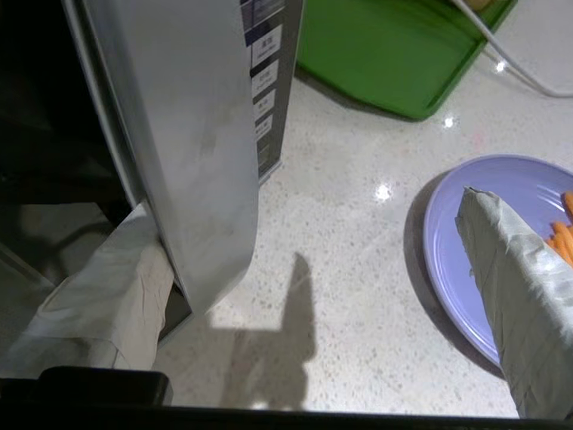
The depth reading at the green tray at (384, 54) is 43cm.
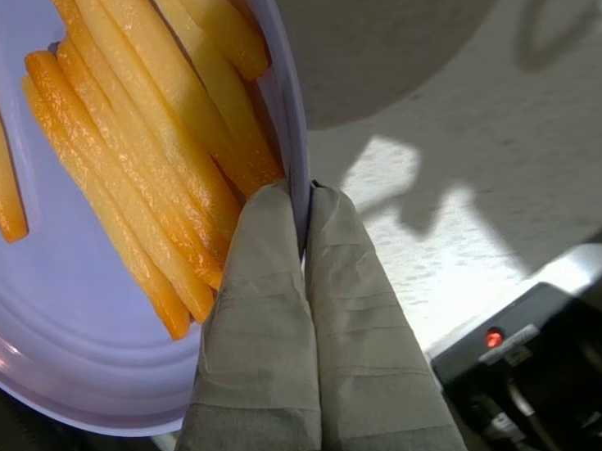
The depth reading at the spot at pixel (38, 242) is 19cm.
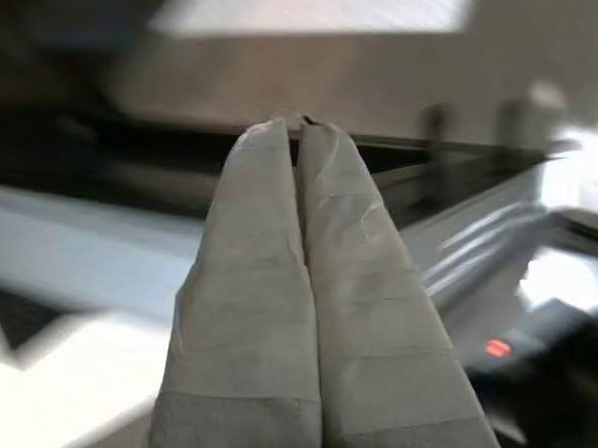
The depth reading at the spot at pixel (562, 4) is 38cm.
